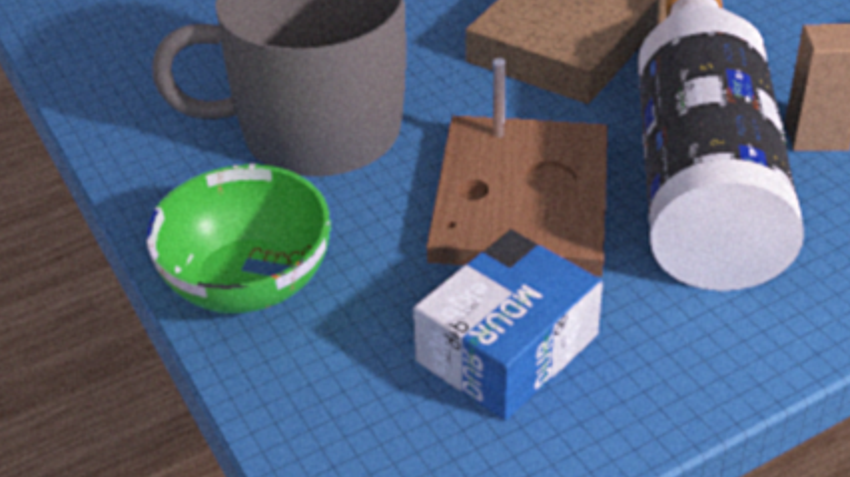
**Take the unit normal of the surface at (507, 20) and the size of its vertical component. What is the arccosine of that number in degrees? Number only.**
0

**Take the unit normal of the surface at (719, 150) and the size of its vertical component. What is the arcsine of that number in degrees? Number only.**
82

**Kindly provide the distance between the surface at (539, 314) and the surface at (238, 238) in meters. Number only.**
0.16

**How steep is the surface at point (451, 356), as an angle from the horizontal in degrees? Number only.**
90

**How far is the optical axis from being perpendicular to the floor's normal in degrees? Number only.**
43

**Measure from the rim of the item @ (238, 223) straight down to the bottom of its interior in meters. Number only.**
0.03

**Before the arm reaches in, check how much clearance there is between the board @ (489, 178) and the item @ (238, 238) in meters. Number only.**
0.05

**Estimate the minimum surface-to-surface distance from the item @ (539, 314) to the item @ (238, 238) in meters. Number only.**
0.05

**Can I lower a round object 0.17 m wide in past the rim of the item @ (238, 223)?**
no

